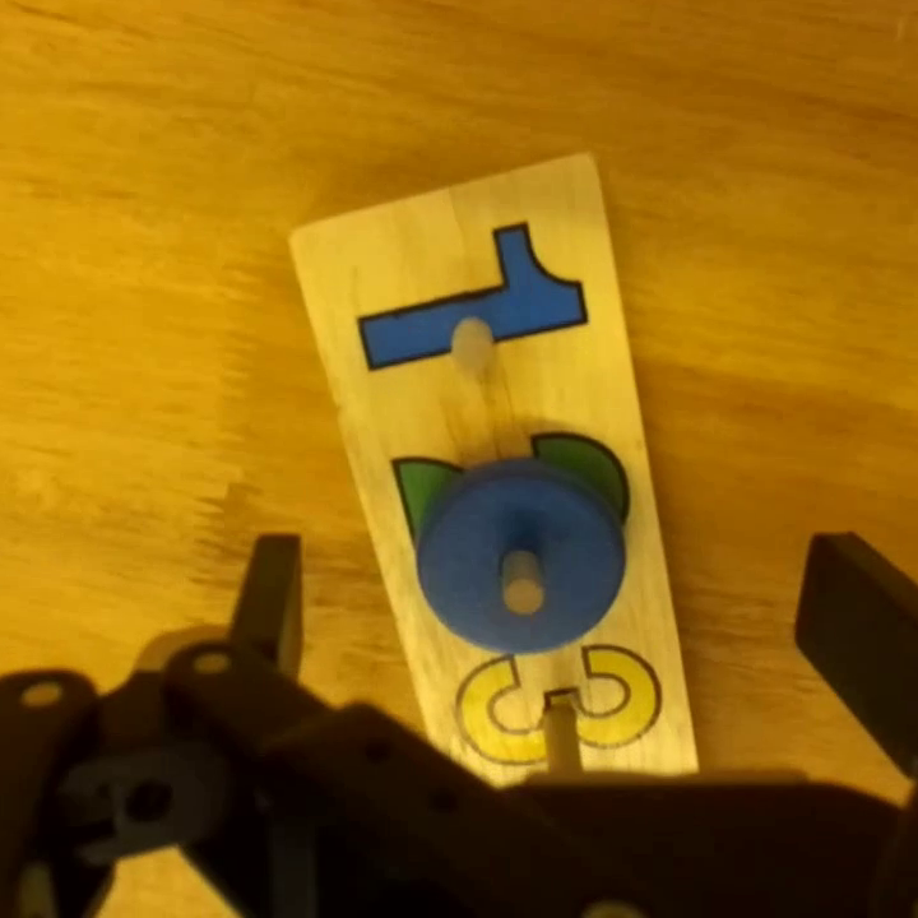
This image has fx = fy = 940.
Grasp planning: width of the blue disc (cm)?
3.9 centimeters.

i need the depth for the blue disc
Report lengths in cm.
17.1 centimeters.

